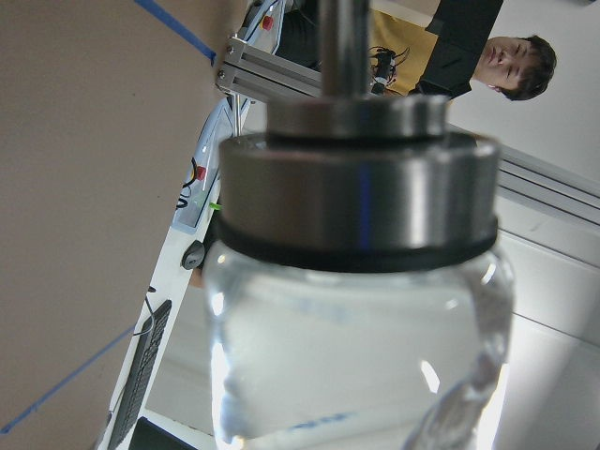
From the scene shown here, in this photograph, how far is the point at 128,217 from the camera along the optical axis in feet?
1.665

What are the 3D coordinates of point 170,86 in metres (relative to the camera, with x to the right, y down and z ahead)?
(-0.138, -0.144, 0.456)

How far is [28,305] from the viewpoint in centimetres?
38.4

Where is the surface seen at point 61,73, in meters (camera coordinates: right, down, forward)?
(-0.159, -0.100, 0.287)

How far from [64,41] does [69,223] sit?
0.553ft

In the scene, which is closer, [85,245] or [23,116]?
[23,116]

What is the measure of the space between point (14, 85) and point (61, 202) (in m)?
0.124

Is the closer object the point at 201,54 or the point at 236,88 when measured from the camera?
the point at 201,54

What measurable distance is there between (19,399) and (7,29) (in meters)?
0.372

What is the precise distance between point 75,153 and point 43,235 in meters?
0.074

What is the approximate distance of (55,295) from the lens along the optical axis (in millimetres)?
424

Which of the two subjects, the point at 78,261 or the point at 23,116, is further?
the point at 78,261

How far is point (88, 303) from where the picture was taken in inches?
20.00

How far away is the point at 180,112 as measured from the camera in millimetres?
518

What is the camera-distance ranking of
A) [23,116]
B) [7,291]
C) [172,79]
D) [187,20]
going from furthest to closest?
[172,79], [187,20], [7,291], [23,116]

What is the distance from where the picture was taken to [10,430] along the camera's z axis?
1.414ft

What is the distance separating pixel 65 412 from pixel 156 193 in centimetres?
30.7

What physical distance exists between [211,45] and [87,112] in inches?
8.55

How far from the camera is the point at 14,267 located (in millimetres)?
338

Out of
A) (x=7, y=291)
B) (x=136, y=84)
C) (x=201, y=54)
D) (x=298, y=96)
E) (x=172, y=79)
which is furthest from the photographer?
(x=298, y=96)

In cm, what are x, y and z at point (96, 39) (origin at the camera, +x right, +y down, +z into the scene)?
(-14.4, -12.9, 30.4)

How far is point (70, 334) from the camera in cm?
49.8

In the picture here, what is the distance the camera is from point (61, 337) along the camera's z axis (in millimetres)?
480
